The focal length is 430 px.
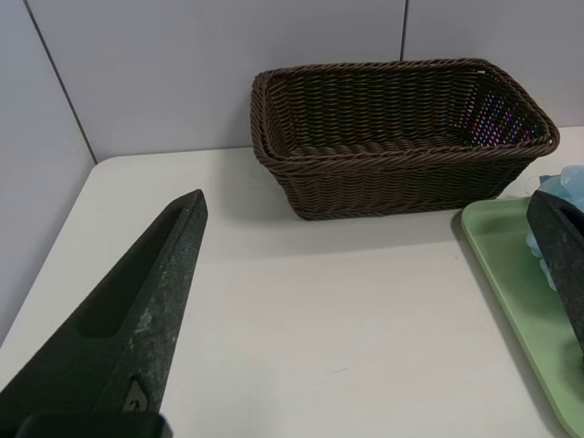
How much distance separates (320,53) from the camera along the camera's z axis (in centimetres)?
51.2

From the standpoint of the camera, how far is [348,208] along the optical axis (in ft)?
1.480

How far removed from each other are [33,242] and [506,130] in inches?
20.45

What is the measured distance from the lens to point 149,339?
83mm

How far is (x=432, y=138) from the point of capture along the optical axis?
1.844 feet

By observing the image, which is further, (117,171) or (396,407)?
(117,171)

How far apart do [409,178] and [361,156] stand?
0.062m

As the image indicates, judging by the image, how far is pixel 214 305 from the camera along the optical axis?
0.397 m

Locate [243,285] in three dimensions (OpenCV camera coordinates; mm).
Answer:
(-45, 62, 411)

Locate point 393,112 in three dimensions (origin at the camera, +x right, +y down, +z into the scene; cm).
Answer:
(13.1, -13.8, 54.6)

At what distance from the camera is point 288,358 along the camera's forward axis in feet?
1.150

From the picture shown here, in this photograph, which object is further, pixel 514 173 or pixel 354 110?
pixel 354 110

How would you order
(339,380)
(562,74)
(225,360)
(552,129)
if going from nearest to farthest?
(339,380) → (225,360) → (552,129) → (562,74)

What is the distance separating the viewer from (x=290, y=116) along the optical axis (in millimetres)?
537

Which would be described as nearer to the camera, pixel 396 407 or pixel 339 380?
pixel 396 407

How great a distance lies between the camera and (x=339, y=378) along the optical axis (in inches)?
13.12

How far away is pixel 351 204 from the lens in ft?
1.455

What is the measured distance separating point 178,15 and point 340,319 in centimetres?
36.8

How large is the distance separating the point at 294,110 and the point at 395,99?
0.128 meters

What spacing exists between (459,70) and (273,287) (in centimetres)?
35.1

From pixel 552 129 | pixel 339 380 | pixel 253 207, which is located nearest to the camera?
pixel 339 380

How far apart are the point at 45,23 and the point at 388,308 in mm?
465

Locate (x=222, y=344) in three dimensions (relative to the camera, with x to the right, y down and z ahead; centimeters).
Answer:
(-5.7, 10.5, 36.6)
